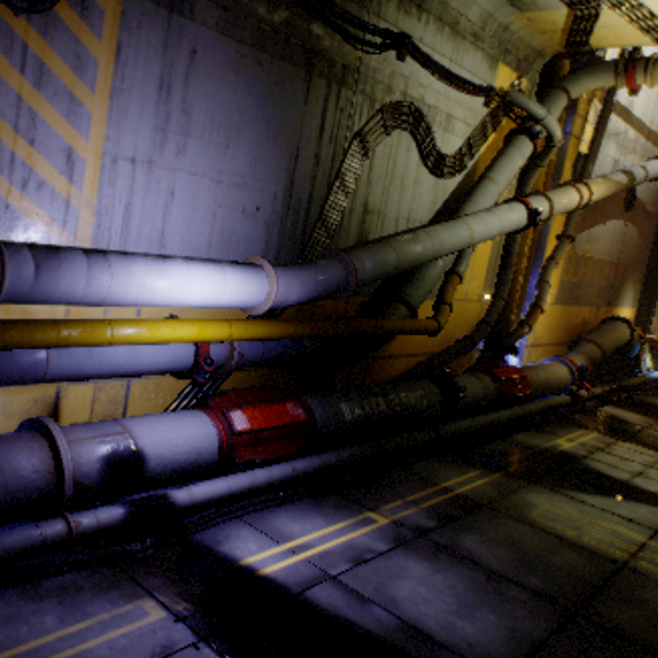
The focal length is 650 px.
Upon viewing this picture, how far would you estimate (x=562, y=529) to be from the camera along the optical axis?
7855 mm

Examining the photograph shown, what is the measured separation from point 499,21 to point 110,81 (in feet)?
26.7

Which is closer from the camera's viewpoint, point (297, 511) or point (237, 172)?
point (297, 511)

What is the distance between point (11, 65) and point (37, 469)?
351 cm

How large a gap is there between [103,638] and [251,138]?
18.6 feet

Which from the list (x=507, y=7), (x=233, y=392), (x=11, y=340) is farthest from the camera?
(x=507, y=7)

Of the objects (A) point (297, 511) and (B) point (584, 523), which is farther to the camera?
(B) point (584, 523)

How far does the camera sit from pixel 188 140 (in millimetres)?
7023

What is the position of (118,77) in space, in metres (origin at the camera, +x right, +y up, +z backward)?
(-2.12, 2.52, -6.15)

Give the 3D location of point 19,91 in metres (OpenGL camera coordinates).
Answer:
(-2.78, 2.13, -5.41)

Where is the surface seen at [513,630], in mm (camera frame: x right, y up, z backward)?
(1441, -2408, -5532)

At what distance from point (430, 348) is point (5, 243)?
9.22 meters

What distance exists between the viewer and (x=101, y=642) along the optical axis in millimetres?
4215

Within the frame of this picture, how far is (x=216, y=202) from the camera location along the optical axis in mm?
7573

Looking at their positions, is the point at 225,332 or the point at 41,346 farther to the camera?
the point at 225,332

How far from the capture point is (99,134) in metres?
6.14

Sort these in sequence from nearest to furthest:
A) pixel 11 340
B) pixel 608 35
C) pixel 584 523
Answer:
pixel 11 340, pixel 584 523, pixel 608 35

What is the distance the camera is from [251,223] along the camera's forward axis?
26.6ft

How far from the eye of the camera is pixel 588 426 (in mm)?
13205

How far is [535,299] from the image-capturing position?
49.4 ft

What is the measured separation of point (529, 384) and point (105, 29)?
10.5 meters

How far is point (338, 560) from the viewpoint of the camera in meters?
6.01

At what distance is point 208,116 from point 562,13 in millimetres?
7350
